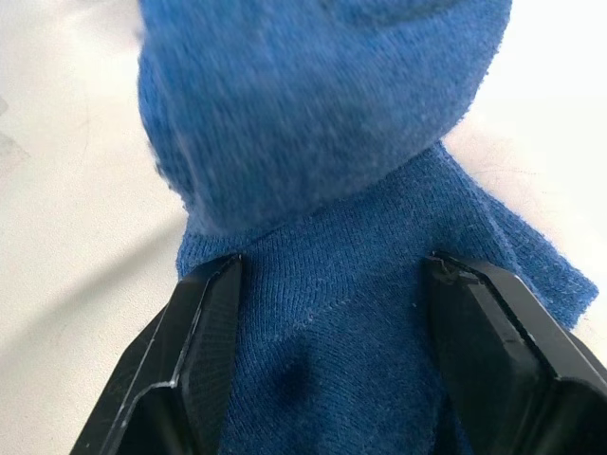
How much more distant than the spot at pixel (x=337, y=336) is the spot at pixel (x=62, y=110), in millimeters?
41
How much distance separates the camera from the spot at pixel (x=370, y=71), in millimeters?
65
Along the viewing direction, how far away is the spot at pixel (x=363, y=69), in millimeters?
64
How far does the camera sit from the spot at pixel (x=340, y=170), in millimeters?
78
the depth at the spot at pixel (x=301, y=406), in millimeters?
88
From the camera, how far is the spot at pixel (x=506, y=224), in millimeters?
98
